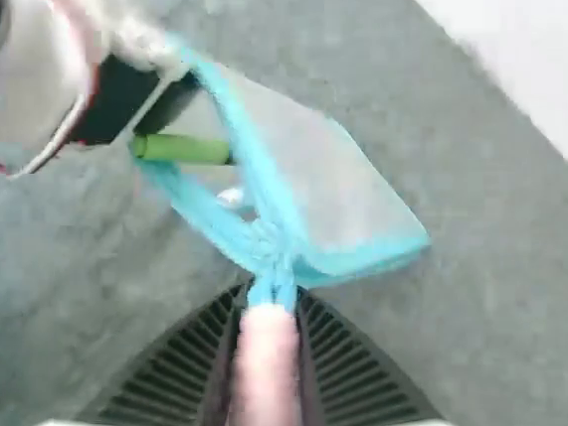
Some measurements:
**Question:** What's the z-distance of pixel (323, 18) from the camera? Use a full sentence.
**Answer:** Pixel (323, 18) lies at roughly 43.6 centimetres from the camera.

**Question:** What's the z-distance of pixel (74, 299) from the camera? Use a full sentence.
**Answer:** Pixel (74, 299) lies at roughly 29.1 centimetres from the camera.

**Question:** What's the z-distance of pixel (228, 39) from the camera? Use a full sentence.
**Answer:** Pixel (228, 39) lies at roughly 39.9 centimetres from the camera.

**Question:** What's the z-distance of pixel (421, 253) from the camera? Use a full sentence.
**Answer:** Pixel (421, 253) lies at roughly 35.4 centimetres from the camera.

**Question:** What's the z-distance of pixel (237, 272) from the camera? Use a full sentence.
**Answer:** Pixel (237, 272) lies at roughly 31.8 centimetres from the camera.

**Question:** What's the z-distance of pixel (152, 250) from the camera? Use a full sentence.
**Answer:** Pixel (152, 250) lies at roughly 31.2 centimetres from the camera.

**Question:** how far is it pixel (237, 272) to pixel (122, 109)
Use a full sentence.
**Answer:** From pixel (237, 272) to pixel (122, 109) it is 14.3 centimetres.

